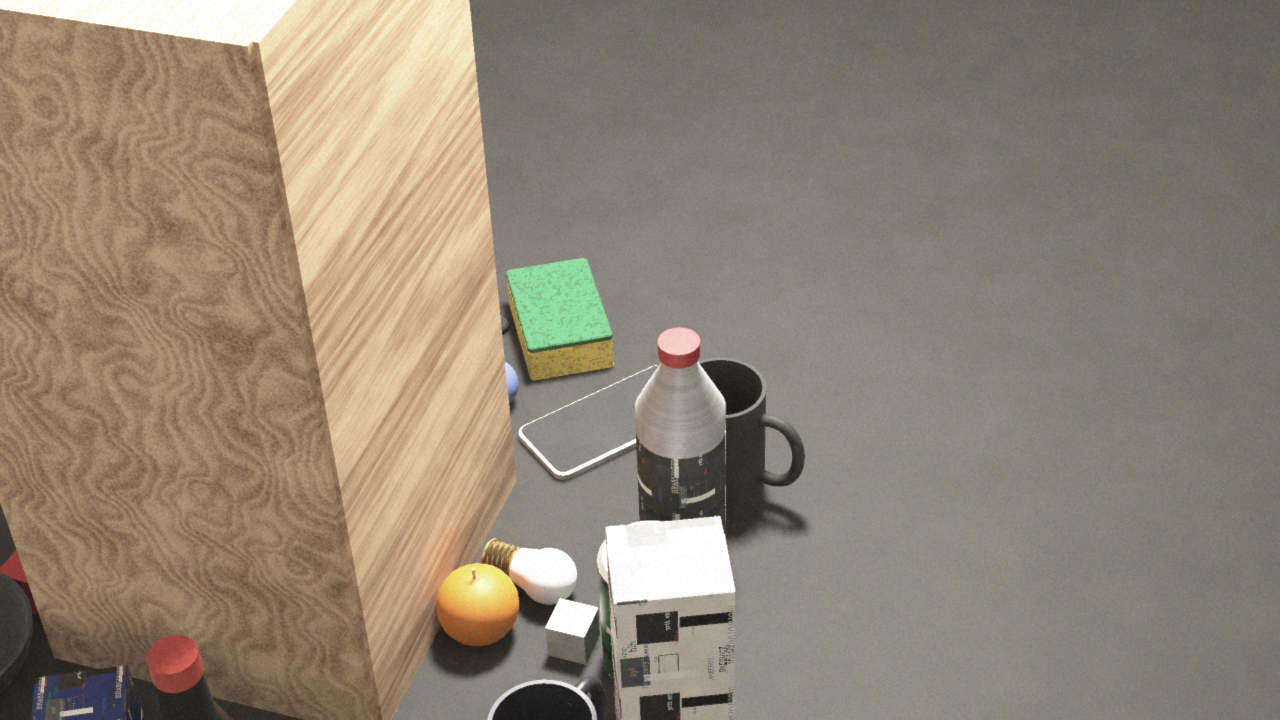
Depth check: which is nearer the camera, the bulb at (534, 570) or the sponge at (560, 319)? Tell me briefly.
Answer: Looks like the bulb.
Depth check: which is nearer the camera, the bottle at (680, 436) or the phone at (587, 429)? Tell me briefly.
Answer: Looks like the bottle.
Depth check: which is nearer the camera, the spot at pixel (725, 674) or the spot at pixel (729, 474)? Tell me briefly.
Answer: Looks like the spot at pixel (725, 674).
